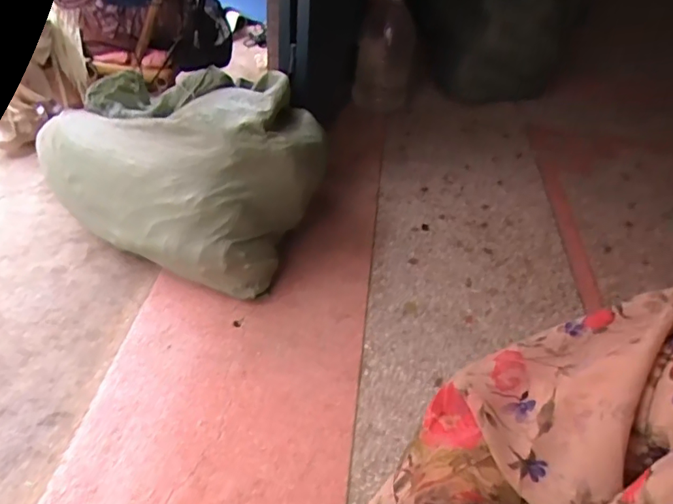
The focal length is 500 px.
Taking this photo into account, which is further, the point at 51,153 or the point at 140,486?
the point at 51,153

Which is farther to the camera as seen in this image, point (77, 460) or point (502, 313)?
point (502, 313)

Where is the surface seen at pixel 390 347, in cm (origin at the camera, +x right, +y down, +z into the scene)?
(12.0, 21.4, 112.4)

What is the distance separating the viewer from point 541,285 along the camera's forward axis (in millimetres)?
1289

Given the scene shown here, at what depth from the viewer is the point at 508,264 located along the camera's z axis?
54.99 inches

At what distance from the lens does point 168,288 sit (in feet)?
3.997

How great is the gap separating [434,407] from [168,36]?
147.5 cm

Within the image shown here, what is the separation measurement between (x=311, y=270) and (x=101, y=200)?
20.40 inches

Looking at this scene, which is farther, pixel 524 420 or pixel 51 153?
pixel 51 153

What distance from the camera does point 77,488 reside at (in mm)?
850

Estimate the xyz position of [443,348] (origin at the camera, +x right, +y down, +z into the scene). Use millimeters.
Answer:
(244, 220, 1143)

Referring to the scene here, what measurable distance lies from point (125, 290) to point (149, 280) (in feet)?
0.211

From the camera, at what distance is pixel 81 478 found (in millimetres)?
863

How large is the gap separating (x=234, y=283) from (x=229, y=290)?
2.9cm

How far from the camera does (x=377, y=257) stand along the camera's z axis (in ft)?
4.659

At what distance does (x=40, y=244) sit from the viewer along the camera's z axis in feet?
4.390

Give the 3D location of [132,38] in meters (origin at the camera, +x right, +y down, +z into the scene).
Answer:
(-0.600, -0.628, 1.480)

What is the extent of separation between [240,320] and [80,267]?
467 mm

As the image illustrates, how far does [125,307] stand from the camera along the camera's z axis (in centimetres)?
118.1

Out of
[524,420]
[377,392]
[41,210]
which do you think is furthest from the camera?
[41,210]

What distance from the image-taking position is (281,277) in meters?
1.237

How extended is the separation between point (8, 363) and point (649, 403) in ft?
3.832

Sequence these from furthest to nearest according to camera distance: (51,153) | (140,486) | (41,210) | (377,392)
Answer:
(41,210) > (51,153) > (377,392) > (140,486)
